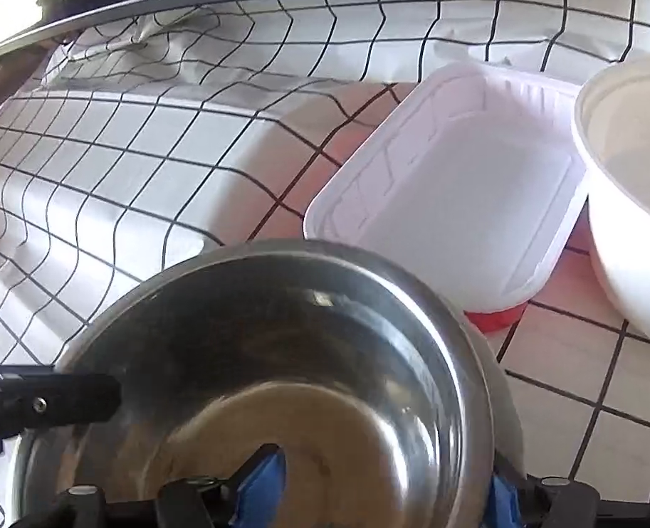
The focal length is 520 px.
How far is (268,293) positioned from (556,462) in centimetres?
12.7

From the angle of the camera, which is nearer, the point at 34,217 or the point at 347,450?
the point at 347,450

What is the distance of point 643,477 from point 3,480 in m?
0.318

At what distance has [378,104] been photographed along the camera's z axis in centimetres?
32.8

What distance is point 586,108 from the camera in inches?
7.77

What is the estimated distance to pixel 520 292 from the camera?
0.195m

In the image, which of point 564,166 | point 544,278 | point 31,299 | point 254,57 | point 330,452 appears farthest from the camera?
point 254,57

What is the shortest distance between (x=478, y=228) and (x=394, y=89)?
0.122 meters

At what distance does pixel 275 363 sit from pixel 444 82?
21.8 cm

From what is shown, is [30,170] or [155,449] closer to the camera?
[155,449]

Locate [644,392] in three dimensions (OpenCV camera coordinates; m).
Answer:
(0.133, 0.051, 0.190)

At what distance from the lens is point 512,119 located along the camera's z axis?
313 mm

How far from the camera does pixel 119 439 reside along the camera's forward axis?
0.163 metres

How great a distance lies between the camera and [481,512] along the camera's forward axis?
92 mm

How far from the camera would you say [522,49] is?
316 mm

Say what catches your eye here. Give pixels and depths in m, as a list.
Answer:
- steel bowl (268, 412): 0.165 m
- pink-white tray (454, 192): 0.291 m

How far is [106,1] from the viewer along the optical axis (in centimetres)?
42.9

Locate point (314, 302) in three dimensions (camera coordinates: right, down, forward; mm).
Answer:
(-3, 11, 160)
